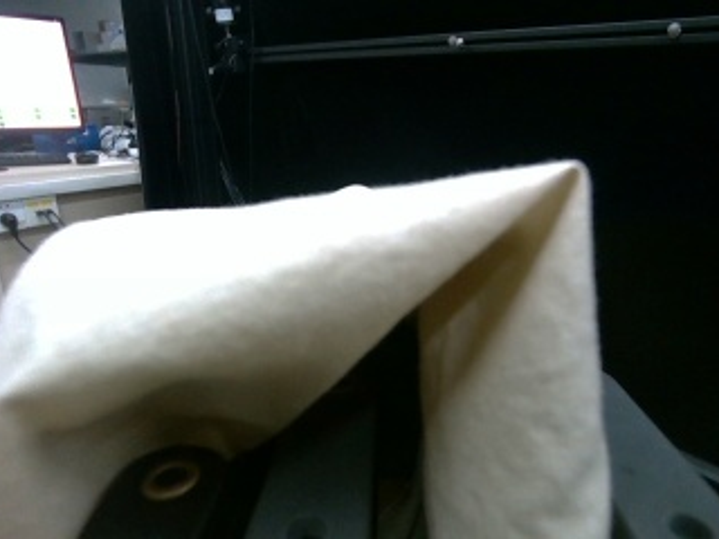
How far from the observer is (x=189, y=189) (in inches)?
54.23

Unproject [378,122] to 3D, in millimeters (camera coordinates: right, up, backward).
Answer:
(46, 341, -1130)

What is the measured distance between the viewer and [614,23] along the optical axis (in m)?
0.818

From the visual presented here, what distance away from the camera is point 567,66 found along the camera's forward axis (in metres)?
0.880

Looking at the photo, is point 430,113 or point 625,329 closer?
point 625,329

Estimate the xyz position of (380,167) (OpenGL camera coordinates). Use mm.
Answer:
(53, 242, -1154)

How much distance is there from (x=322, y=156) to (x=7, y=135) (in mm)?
1139

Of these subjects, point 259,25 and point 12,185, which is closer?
point 259,25

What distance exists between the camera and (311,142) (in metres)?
1.250

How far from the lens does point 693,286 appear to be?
85.0 cm

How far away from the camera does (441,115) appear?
3.416 ft

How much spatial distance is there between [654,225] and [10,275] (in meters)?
1.621

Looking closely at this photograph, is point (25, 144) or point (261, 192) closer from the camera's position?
point (261, 192)

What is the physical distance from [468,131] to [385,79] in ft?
0.757

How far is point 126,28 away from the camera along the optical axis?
4.095 ft

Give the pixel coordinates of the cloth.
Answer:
[250, 293]

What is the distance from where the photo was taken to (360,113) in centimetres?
115.1

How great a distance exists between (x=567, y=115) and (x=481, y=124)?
170 mm
